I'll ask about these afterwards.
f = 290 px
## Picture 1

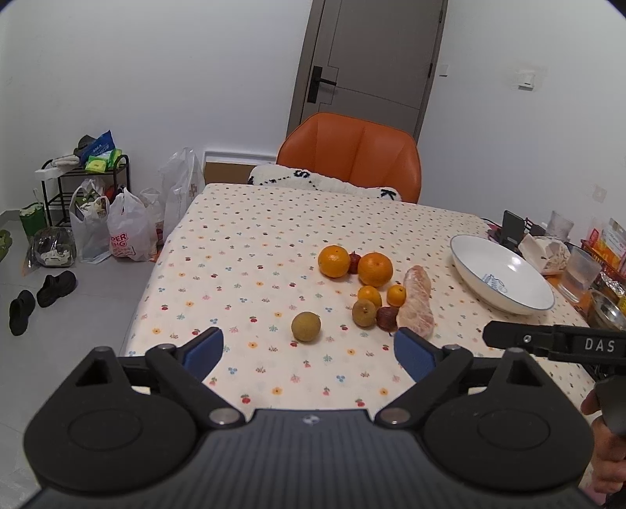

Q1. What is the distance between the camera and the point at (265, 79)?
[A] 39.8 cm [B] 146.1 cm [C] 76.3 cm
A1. B

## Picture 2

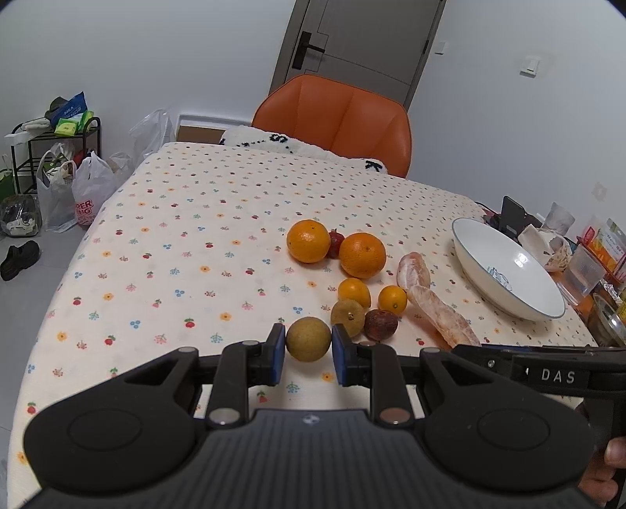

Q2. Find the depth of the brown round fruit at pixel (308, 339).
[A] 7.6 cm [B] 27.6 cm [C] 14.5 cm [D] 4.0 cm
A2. C

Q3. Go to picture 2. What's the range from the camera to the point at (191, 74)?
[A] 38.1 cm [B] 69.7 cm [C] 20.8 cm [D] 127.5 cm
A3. D

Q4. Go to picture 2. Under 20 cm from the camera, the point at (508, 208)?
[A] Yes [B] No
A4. B

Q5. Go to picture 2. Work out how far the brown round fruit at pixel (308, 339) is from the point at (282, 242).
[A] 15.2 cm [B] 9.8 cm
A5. A

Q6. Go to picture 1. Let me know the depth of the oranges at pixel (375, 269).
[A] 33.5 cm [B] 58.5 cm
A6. A

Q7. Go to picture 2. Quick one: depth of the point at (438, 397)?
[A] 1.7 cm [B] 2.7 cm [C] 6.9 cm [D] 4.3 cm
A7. C

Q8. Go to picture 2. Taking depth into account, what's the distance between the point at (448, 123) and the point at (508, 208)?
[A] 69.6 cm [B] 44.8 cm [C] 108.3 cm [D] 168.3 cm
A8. C

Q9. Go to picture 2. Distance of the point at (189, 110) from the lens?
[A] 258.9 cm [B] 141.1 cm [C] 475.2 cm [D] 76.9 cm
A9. B

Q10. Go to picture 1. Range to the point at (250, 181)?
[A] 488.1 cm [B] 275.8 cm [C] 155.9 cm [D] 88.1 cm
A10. D

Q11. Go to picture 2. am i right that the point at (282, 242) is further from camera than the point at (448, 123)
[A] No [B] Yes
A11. A

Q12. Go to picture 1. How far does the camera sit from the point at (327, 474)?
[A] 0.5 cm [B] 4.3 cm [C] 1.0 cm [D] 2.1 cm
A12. B

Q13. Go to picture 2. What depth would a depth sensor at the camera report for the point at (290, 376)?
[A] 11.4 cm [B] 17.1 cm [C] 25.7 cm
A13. B

